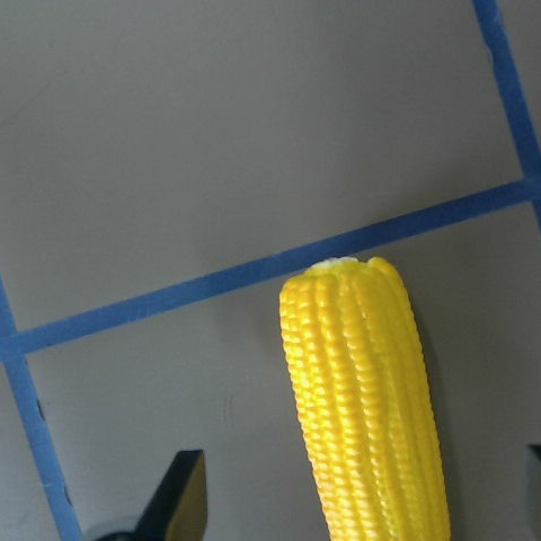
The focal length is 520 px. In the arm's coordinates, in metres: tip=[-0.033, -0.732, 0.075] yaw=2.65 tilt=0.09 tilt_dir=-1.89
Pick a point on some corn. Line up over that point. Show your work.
Corn: pixel (366, 396)
Going straight down, the gripper lands at: (355, 432)
Error right in the image ≈ 0.005 m
Error up in the image ≈ 0.013 m
Image right, in the arm's axes = (cos(yaw), sin(yaw)) = (cos(2.65), sin(2.65)) = (-0.882, 0.472)
Image up, in the arm's axes = (-sin(yaw), cos(yaw)) = (-0.472, -0.882)
Move = error right · image right + error up · image up = 0.005 · (-0.882, 0.472) + 0.013 · (-0.472, -0.882) = (-0.011, -0.009) m
New position = tip + move = (-0.033, -0.732) + (-0.011, -0.009) = (-0.044, -0.741) m
Length of the move = √((-0.011)² + (-0.009)²) = 0.014 m
Already lined up (within 0.02 m)? 0.014 < 0.02, so yes
